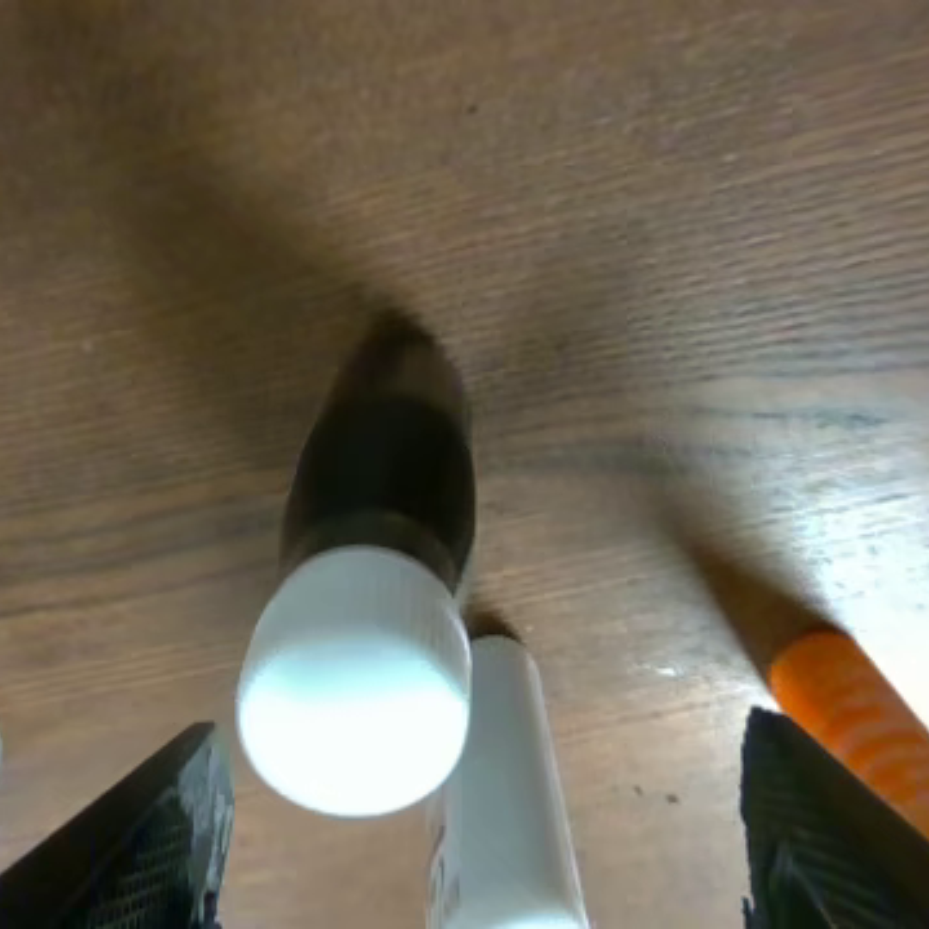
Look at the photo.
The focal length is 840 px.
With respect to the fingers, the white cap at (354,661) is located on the left.
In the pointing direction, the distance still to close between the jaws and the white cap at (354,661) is 12 millimetres.
